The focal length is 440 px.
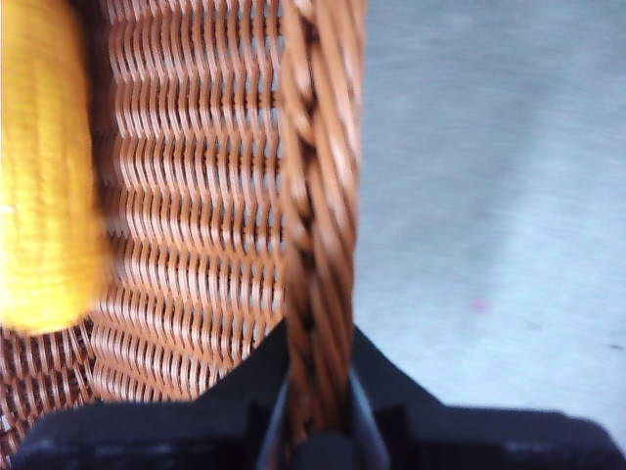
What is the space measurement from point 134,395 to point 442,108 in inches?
9.21

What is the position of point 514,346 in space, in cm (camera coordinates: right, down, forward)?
(12.8, 7.4, 29.3)

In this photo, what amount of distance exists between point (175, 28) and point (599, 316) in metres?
0.29

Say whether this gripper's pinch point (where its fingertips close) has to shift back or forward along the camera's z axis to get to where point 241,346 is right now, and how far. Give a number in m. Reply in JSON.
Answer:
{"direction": "forward", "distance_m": 0.055}

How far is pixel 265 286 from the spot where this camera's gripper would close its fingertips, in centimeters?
5.5

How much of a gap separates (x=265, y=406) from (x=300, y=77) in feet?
0.19

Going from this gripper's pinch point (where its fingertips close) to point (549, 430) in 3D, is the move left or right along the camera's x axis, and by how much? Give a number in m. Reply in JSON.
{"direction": "right", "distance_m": 0.029}

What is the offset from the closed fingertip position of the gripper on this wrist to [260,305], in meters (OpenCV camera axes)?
(-0.025, 0.004, 0.051)

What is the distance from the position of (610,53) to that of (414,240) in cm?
15.7

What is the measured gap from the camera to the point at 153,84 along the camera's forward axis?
0.641 ft

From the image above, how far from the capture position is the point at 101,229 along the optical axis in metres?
0.21

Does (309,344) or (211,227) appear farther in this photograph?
(211,227)

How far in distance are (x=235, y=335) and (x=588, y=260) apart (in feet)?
0.74

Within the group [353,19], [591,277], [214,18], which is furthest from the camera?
[591,277]

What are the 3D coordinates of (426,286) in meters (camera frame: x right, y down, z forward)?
(0.070, 0.035, 0.292)

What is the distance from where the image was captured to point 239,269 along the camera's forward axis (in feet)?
0.62

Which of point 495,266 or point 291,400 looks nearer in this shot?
point 291,400

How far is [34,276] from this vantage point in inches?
7.36

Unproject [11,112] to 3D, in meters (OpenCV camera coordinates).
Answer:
(-0.126, -0.049, 0.180)

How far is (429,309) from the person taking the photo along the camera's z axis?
0.967ft

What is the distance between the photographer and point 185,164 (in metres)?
0.19

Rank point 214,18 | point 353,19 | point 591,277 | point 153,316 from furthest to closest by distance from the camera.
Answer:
1. point 591,277
2. point 153,316
3. point 214,18
4. point 353,19

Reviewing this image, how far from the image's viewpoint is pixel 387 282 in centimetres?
29.4

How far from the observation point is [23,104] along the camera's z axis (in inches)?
7.16

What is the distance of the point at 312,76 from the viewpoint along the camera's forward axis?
85 millimetres

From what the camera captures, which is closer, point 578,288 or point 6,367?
point 6,367

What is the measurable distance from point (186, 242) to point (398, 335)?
0.17 meters
